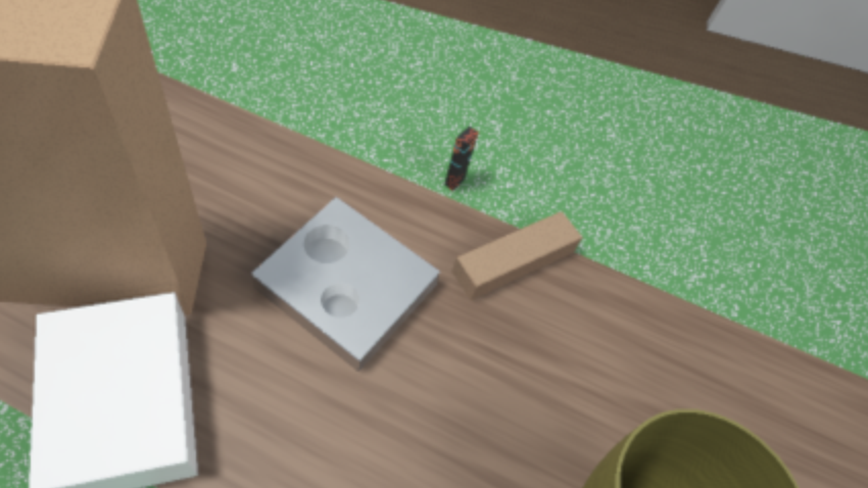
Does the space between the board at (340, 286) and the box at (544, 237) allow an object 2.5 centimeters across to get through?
No
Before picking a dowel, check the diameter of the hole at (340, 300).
About 2.2 centimeters
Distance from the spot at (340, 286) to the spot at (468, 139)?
About 12.1 centimeters
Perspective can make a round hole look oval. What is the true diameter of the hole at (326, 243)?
About 2.8 centimeters
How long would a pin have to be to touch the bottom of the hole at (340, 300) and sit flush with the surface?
About 1.5 centimeters
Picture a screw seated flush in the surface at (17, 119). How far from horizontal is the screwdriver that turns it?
About 0°
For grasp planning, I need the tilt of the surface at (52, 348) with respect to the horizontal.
About 0°
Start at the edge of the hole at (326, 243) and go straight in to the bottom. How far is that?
About 1.5 centimeters
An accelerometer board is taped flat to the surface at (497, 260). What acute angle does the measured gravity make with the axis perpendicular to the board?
About 1°
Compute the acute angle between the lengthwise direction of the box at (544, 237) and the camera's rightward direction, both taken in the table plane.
About 31°
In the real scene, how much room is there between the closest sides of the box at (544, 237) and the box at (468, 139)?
About 5.4 centimeters
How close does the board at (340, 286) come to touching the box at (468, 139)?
About 6.6 centimeters
